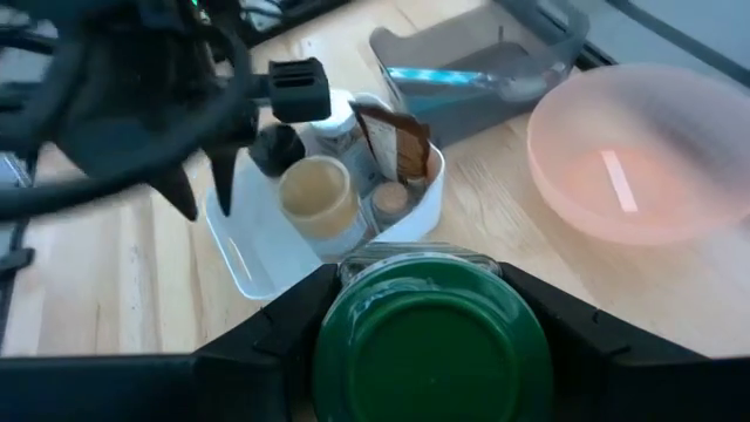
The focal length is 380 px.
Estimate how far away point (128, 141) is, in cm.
15.4
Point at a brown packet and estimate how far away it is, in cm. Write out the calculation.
Position in the image: (396, 135)
Edges: (386, 109), (423, 191)
Size in pixels = √((423 - 386)² + (191 - 109)²) = 90 px
Actual size ≈ 7.8 cm
Distance = focal length × actual size / size in pixels = 380 × 7.8 / 90 = 32.9 cm
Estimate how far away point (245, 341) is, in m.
0.062
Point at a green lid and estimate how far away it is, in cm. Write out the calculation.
Position in the image: (434, 352)
Edges: (319, 338), (544, 338)
Size in pixels = 544 - 319 = 225 px
Actual size ≈ 4.2 cm
Distance = focal length × actual size / size in pixels = 380 × 4.2 / 225 = 7.1 cm
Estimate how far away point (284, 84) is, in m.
0.215
